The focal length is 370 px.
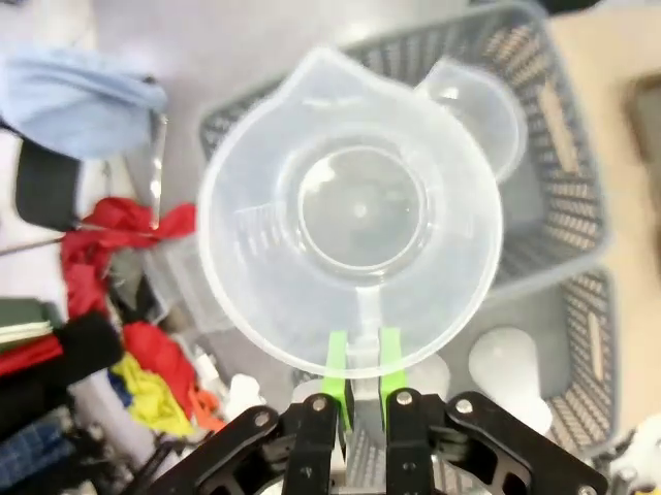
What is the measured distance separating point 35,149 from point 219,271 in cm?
144.3

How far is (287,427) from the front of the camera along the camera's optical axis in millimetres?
104

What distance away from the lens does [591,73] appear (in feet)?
1.065

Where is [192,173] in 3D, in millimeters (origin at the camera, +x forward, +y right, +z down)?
(1391, -557, -316)

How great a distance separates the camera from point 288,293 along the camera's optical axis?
0.150 metres

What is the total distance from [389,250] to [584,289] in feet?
0.862

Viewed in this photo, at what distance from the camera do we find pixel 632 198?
346mm

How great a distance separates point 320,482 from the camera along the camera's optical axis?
0.256ft

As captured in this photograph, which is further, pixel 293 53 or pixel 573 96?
pixel 293 53

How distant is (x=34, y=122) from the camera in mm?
778

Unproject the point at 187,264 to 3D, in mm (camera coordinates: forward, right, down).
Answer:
(1416, -581, 44)

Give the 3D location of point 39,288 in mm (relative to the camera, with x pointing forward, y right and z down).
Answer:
(1585, -1593, 188)

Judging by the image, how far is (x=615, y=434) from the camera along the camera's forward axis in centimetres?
28.4

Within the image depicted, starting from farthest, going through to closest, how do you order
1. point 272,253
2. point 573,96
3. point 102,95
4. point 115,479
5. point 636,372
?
point 115,479, point 102,95, point 636,372, point 573,96, point 272,253

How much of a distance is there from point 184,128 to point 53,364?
1.002 m

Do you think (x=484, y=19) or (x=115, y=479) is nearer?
(x=484, y=19)

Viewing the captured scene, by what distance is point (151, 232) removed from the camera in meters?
1.388

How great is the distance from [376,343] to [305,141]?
0.269ft

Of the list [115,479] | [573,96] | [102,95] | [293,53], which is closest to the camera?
[573,96]

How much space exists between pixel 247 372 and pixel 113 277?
2.223 ft

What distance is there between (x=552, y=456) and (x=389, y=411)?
0.048 metres

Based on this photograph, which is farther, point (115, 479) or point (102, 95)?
point (115, 479)

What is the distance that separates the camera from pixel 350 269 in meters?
0.186
